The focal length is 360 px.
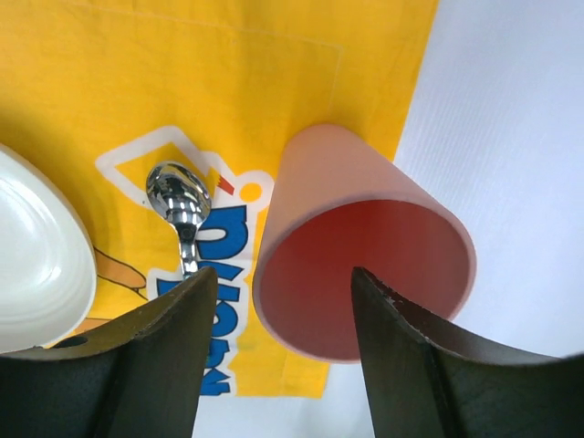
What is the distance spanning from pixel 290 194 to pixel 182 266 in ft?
0.534

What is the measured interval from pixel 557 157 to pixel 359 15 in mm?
180

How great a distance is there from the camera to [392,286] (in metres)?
0.183

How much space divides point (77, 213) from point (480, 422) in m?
0.270

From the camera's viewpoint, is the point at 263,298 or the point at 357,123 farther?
the point at 357,123

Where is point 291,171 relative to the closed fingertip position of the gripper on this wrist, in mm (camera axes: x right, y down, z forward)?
(3, -45, 29)

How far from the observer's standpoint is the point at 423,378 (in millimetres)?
70

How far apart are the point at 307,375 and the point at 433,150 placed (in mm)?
255

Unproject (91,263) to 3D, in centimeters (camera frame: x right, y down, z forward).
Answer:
(-13.9, 2.9, 24.7)

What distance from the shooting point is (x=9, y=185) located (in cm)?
23.4

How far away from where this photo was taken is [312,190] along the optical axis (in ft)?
0.450

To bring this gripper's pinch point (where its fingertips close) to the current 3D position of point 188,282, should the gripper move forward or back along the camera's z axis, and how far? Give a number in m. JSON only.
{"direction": "back", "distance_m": 0.032}

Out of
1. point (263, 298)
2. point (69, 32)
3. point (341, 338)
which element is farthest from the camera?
point (69, 32)

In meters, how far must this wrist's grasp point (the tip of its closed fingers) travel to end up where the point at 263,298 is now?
0.014

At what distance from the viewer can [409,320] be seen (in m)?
0.089

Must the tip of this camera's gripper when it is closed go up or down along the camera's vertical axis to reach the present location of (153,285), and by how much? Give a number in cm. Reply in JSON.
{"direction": "down", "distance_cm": 3.1}

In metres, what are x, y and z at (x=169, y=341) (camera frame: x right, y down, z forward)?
(-0.030, 0.030, 0.088)

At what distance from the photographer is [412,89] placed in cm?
22.4

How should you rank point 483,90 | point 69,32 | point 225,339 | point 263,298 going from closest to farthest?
1. point 263,298
2. point 69,32
3. point 483,90
4. point 225,339

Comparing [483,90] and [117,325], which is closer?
[117,325]

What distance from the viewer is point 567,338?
36.6 centimetres

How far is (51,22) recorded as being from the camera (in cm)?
19.2

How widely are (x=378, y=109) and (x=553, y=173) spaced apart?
14.9cm

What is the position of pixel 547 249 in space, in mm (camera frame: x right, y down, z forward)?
(219, 24, 303)

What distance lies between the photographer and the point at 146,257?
27.5cm

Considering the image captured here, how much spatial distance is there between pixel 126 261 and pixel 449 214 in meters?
0.240

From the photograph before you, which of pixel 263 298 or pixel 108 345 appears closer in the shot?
pixel 108 345
